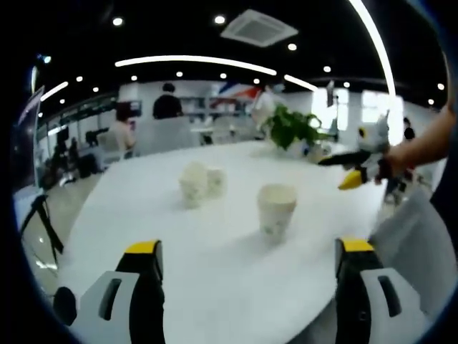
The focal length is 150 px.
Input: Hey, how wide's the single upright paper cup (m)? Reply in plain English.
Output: Around 0.058 m, I'd say.
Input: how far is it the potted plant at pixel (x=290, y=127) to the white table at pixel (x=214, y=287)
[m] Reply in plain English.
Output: About 0.767 m, straight-line.
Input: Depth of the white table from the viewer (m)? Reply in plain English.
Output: It's roughly 0.182 m from the lens.
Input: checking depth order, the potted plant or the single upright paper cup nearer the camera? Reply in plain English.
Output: That's the single upright paper cup.
